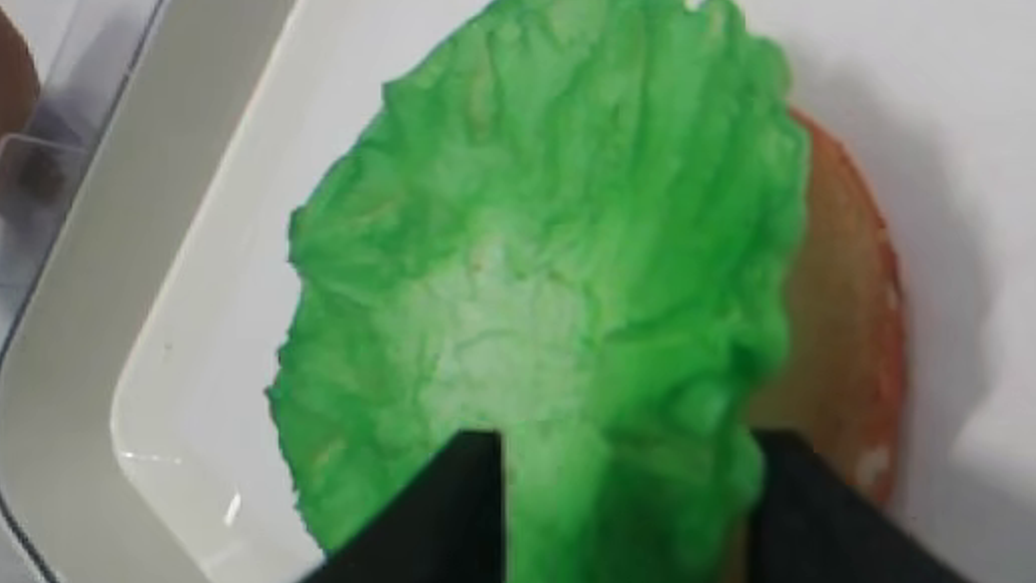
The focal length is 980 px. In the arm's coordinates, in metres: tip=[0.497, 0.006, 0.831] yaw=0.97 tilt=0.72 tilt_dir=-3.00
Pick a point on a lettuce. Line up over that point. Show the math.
Lettuce: pixel (560, 325)
Where the gripper would land: (623, 494)
Error right in the picture ≈ -0.003 m
Error up in the picture ≈ 0.021 m
Picture right, in the arm's axes = (cos(yaw), sin(yaw)) = (cos(0.97), sin(0.97)) = (0.565, 0.825)
Picture up, in the arm's axes = (-sin(yaw), cos(yaw)) = (-0.825, 0.565)
Move = error right · picture right + error up · picture up = -0.003 · (0.565, 0.825) + 0.021 · (-0.825, 0.565) = (-0.019, 0.009) m
Goal = tip + move = (0.497, 0.006) + (-0.019, 0.009) = (0.478, 0.015) m
Length of the move = √((-0.019)² + 0.009²) = 0.021 m
Lined up before the move (within 0.02 m)? 0.021 ≥ 0.02, so no
